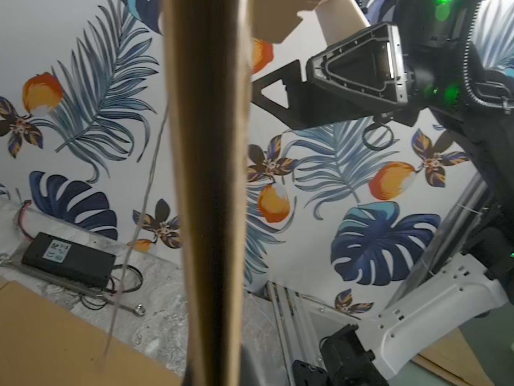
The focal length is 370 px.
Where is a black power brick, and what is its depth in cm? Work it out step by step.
Location: (79, 263)
Edge pixels: (28, 247), (111, 273)
Size in pixels = √((111 - 28)² + (273 - 247)²) = 87 px
True size ≈ 13.9 cm
Distance from the camera = focal length × true size / size in pixels = 370 × 13.9 / 87 = 59.1 cm
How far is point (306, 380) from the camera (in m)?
0.635
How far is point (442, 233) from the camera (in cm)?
81.5
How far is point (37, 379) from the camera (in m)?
0.450
